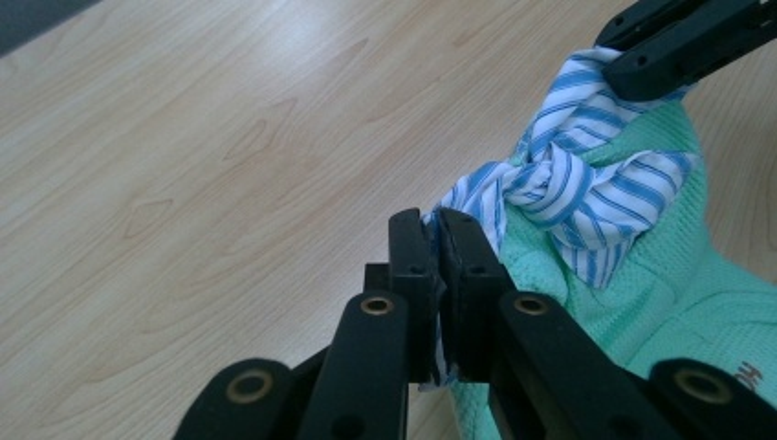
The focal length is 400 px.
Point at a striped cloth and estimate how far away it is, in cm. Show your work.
Position in the image: (594, 206)
Opposite edges: (531, 123), (655, 223)
Size in pixels = √((655 − 531)² + (223 − 123)²) = 159 px
True size ≈ 4.8 cm
Depth = focal length × true size / size in pixels = 400 × 4.8 / 159 = 12.1 cm
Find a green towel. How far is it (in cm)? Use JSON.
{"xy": [680, 307], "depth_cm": 18.2}
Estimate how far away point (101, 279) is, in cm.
20.8
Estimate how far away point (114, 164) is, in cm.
23.9
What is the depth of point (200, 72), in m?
0.271
